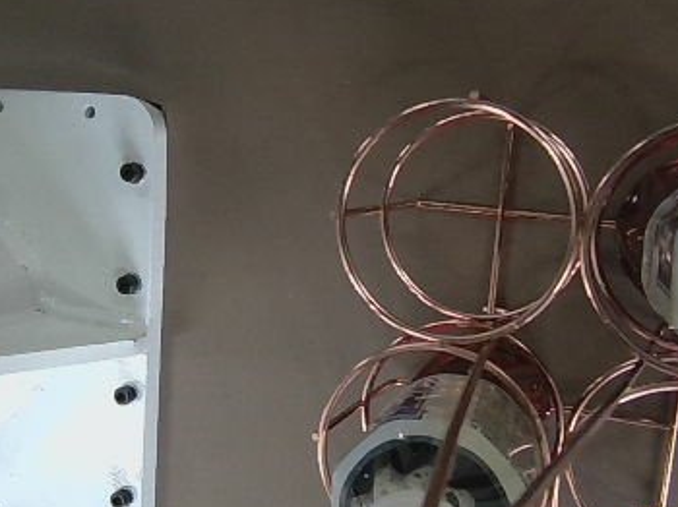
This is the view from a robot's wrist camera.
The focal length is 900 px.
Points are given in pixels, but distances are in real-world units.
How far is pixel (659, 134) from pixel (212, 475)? That's roughly 28.8 centimetres.
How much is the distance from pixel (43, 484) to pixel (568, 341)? 30.7 centimetres
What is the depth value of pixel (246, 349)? 47.6 centimetres.
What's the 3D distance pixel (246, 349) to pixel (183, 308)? They're about 4.3 centimetres apart.
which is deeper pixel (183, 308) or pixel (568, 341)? I think pixel (183, 308).
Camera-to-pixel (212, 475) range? About 49.0 centimetres from the camera.
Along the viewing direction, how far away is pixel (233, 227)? It's roughly 47.2 centimetres from the lens.
